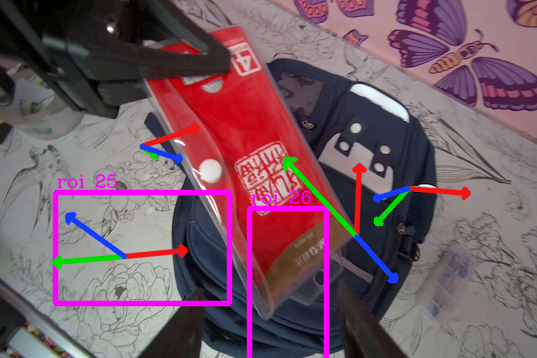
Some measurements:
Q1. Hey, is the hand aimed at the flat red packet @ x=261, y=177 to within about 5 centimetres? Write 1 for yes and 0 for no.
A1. 1

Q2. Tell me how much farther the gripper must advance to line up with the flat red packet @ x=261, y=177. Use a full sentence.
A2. The gripper's remaining advance to be level with the flat red packet @ x=261, y=177 is 5.8 centimetres.

